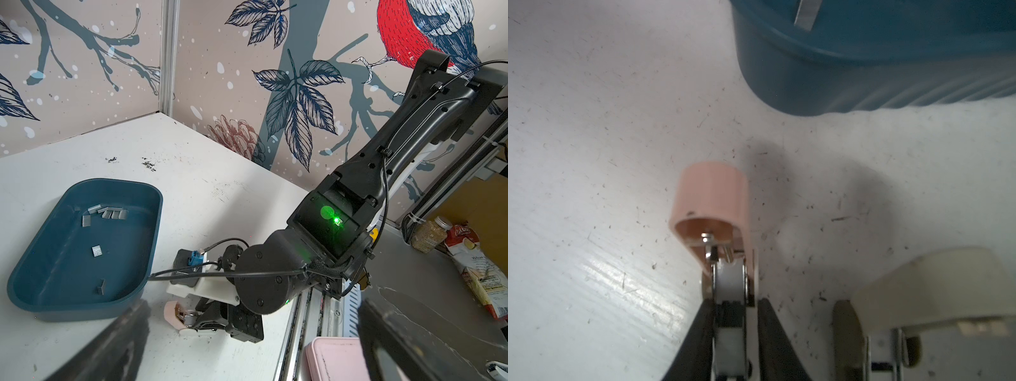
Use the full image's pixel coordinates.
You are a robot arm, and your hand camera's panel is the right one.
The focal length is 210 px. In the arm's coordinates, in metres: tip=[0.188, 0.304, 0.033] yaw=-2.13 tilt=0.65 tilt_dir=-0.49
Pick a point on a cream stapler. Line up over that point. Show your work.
Cream stapler: at (947, 297)
Spot straight below the gripper: (733, 309)
Gap right in the image ≈ 0.058 m
Gap up in the image ≈ 0.016 m
Image right, in the arm's axes = (cos(yaw), sin(yaw)) = (cos(-2.13), sin(-2.13)) = (-0.531, -0.848)
Image up, in the arm's axes = (-sin(yaw), cos(yaw)) = (0.848, -0.531)
Move = gap right × image right + gap up × image up = 0.058 × (-0.531, -0.848) + 0.016 × (0.848, -0.531) = (-0.017, -0.058) m
Target = tip + move = (0.188, 0.304) + (-0.017, -0.058) = (0.171, 0.246) m
Distance to move = √((-0.017)² + (-0.058)²) = 0.060 m
Already lined up (within 0.02 m)? 0.060 ≥ 0.02, so no
